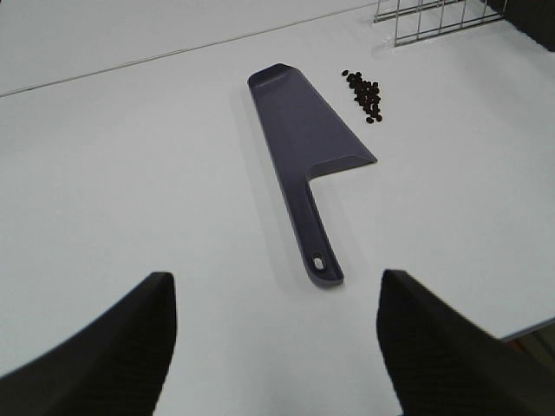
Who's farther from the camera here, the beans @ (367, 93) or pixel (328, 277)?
beans @ (367, 93)
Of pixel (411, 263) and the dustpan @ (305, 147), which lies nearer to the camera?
pixel (411, 263)
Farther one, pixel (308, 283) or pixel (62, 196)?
pixel (62, 196)
